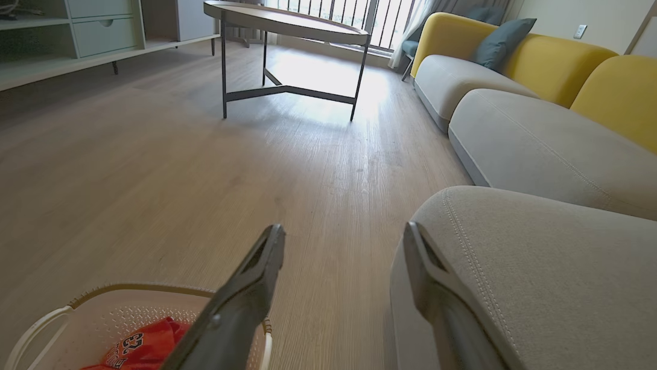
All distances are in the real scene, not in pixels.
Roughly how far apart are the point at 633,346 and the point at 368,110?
5.903ft

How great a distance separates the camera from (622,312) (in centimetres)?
27.9

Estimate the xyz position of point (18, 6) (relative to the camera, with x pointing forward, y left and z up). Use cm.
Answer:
(110.0, 118.0, 67.7)

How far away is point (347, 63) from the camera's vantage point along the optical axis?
10.409ft

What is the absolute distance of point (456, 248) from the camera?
402 mm

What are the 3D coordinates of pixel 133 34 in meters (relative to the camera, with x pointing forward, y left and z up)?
(1.540, 1.004, 0.778)

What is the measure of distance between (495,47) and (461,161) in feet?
4.48

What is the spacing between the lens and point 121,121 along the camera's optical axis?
125.5 centimetres

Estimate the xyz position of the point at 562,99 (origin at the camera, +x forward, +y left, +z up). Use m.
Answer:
(1.519, -1.250, 0.458)

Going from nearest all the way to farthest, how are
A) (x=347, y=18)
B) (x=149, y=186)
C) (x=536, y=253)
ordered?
(x=536, y=253) → (x=149, y=186) → (x=347, y=18)

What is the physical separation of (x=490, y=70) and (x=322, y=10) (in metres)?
2.16

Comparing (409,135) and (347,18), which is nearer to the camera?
(409,135)

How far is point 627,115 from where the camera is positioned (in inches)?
44.43

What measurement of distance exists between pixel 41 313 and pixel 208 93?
136.7 centimetres

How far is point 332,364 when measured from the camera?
1.835 feet

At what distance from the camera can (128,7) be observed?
1.46 meters

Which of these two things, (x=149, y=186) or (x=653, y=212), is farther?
(x=149, y=186)

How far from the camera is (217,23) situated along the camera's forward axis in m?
2.31

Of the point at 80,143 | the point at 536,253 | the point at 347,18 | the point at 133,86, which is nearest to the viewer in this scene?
the point at 536,253

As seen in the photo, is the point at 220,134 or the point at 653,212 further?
the point at 220,134

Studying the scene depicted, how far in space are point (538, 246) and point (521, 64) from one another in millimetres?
2086

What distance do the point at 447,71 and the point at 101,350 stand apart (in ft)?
6.57

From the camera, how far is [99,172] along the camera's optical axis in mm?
935
